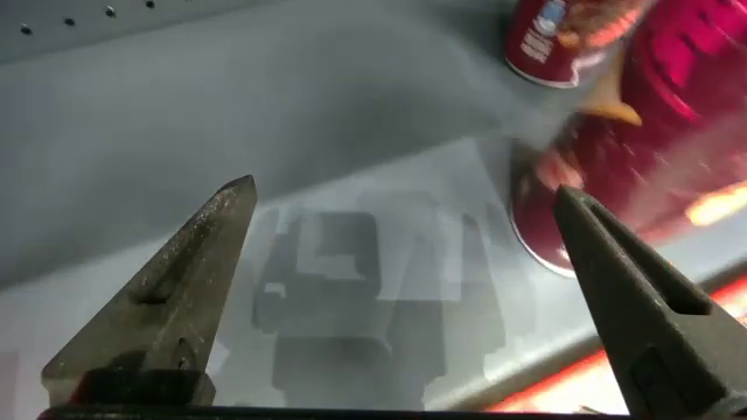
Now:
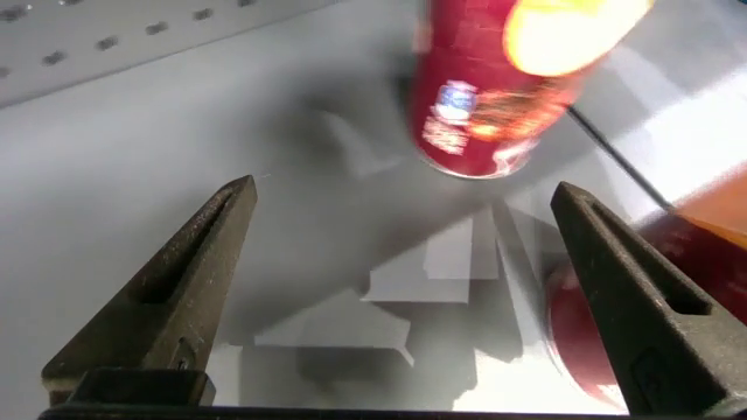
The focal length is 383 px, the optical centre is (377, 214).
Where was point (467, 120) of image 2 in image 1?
[557, 31]
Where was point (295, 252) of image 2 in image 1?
[423, 117]
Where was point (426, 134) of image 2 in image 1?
[523, 44]
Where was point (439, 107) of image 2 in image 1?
[539, 20]
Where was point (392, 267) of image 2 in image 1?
[490, 134]
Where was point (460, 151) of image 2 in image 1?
[544, 59]
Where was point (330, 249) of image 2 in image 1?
[447, 118]
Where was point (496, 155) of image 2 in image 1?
[574, 64]
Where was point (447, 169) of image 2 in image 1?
[531, 76]
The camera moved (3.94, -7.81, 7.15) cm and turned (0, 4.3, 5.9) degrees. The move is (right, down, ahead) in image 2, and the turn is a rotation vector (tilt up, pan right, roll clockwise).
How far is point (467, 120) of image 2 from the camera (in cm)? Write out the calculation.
Match in image 1: (557, 31)
Lens distortion: small
With the camera's turn undone = (557, 31) rotated by (0, -4.3, -5.9) degrees = (504, 21)
Disparity in y = 21 - 120 = -99 px
Pixels from centre = 21 - 214 = -193 px
Depth = (focal length * move down - pixels from centre * move ahead) / disparity = (383 * (-7.81) - (-193) * 7.15) / (-99) = (-2991.23 - (-1379.95)) / (-99) = -1611.28 / (-99) = 16.3 cm
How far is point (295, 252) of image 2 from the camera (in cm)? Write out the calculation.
Match in image 1: (423, 117)
Lens distortion: small
With the camera's turn undone = (423, 117) rotated by (0, -4.3, -5.9) degrees = (384, 115)
Disparity in y = 115 - 252 = -137 px
Pixels from centre = 115 - 214 = -99 px
Depth = (focal length * move down - pixels from centre * move ahead) / disparity = (383 * (-7.81) - (-99) * 7.15) / (-137) = (-2991.23 - (-707.85)) / (-137) = -2283.38 / (-137) = 16.7 cm
